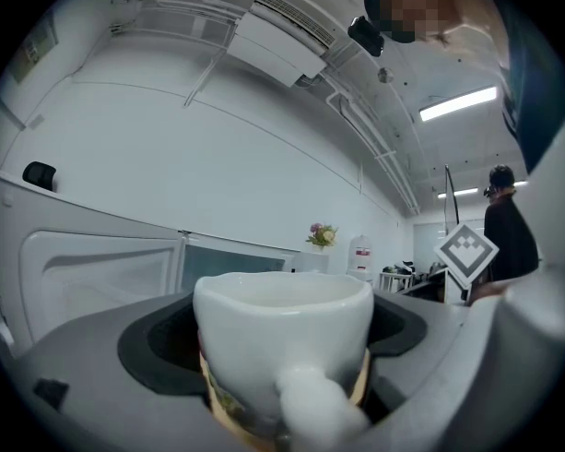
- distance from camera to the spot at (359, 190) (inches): 87.3
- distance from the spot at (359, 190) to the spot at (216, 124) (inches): 90.8
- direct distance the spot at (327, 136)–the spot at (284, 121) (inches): 32.7
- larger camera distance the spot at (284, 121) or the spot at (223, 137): spot at (284, 121)
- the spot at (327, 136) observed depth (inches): 74.4
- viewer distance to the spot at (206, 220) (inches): 38.2
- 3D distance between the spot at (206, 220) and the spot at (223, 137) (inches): 29.2
